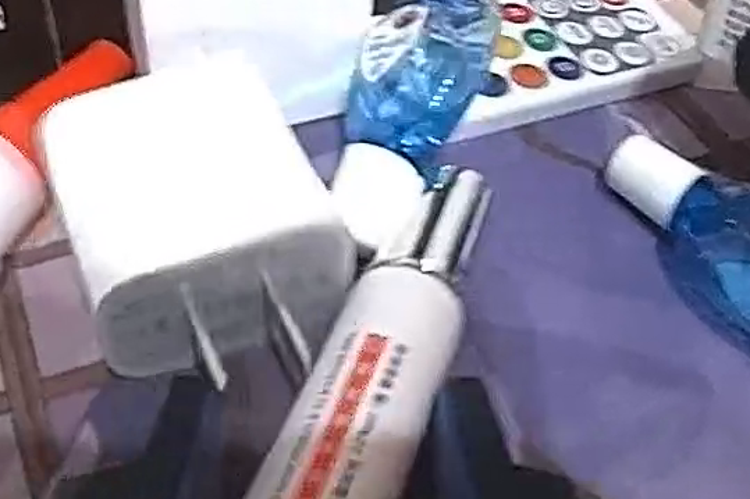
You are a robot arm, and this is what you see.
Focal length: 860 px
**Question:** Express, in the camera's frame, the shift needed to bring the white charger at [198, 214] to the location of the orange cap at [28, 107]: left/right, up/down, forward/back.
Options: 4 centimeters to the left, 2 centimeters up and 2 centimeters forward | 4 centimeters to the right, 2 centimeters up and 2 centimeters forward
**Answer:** 4 centimeters to the left, 2 centimeters up and 2 centimeters forward

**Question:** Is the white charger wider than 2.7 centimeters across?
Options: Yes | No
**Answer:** Yes

